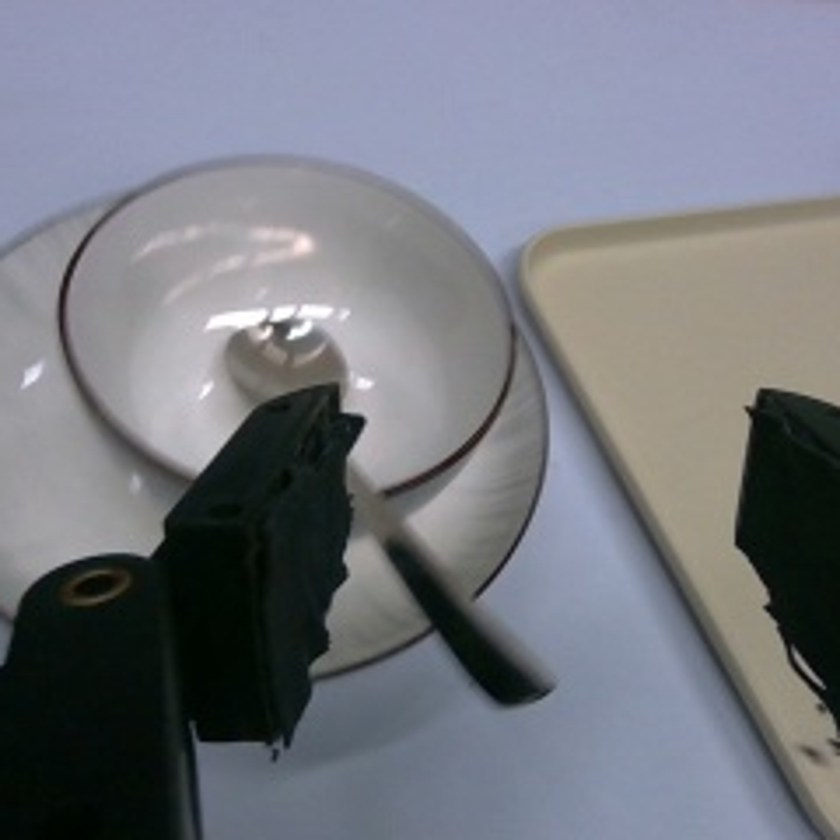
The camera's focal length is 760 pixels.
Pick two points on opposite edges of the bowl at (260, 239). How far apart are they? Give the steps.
Physical span ≈ 11.2 cm
Edges: (60, 308), (511, 332)
Span in the image = √((511 - 60)² + (332 - 308)²) = 452 px
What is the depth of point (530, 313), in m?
0.310
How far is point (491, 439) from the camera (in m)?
0.246
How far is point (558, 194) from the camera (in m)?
0.363
